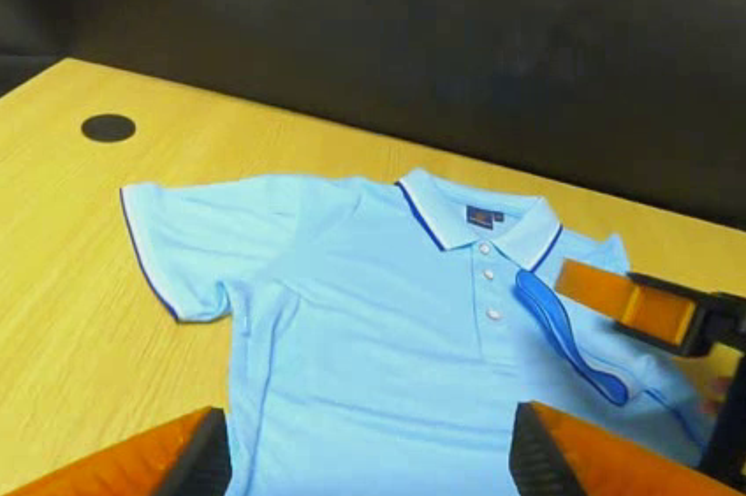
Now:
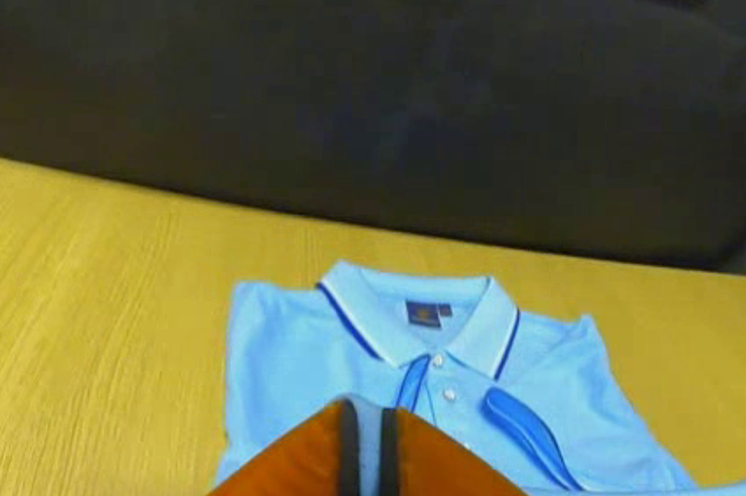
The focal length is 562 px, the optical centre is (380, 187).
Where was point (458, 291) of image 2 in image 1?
[512, 204]
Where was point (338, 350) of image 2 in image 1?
[405, 230]
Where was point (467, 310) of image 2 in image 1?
[516, 218]
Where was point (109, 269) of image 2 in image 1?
[230, 160]
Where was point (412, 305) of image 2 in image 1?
[472, 209]
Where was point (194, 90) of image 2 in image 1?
[310, 28]
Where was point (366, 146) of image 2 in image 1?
[445, 80]
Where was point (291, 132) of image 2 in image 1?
[385, 65]
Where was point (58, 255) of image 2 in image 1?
[189, 144]
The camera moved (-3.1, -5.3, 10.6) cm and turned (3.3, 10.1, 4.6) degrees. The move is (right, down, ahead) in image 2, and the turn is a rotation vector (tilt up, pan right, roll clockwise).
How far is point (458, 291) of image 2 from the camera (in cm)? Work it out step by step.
Match in image 1: (512, 204)
Lens distortion: too large to triangulate
Depth ≈ 45.4 cm
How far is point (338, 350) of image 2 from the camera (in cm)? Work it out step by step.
Match in image 1: (405, 230)
Lens distortion: too large to triangulate
Depth ≈ 36.6 cm
